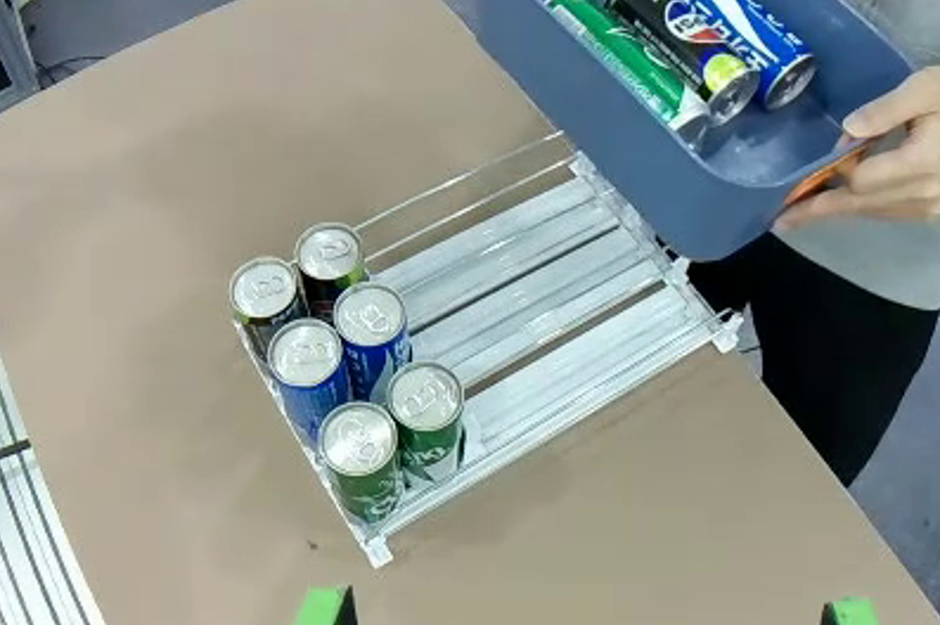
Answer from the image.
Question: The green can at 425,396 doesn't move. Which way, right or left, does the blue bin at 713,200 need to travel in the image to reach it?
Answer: Left.

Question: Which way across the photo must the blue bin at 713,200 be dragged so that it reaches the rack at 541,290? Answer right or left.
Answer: Left.

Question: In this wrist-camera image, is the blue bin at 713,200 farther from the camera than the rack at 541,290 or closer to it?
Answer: Closer.

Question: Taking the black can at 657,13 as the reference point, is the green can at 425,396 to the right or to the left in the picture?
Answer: Left.

